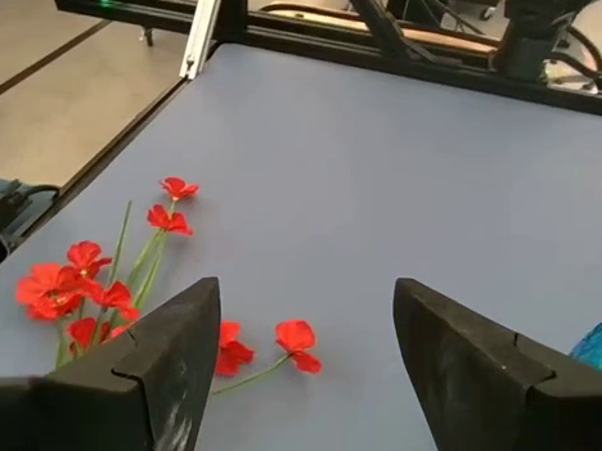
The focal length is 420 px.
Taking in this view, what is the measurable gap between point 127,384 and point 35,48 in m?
2.792

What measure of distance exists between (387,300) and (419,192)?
123 mm

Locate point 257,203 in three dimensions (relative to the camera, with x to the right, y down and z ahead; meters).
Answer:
(-0.037, -0.018, 0.348)

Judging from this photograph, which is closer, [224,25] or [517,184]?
[517,184]

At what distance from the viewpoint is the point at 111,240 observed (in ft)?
1.002

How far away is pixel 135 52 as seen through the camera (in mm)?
2253

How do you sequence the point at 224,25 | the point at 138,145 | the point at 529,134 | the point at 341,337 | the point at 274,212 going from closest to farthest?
the point at 341,337
the point at 274,212
the point at 138,145
the point at 529,134
the point at 224,25

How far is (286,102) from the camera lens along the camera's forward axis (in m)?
0.458

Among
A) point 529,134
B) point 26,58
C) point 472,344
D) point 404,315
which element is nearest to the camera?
point 472,344

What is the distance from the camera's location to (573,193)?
1.287 ft

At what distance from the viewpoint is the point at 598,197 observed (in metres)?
0.391

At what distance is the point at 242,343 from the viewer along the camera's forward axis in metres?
0.260

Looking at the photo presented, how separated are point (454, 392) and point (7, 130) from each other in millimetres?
2133

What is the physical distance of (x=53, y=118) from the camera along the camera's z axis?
1.787 metres

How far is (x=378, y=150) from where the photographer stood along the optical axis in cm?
41.1

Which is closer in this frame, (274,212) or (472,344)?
(472,344)

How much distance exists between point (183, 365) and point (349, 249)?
0.256 m

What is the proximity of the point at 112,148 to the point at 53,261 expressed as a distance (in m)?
0.140

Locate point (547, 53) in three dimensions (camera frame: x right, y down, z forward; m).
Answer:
(0.272, -0.192, 0.479)

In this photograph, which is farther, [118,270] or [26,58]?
[26,58]

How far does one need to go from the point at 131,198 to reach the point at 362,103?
0.890 feet

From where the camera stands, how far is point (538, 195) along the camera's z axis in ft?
1.265

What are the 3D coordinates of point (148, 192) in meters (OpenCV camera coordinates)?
(-0.130, -0.028, 0.345)
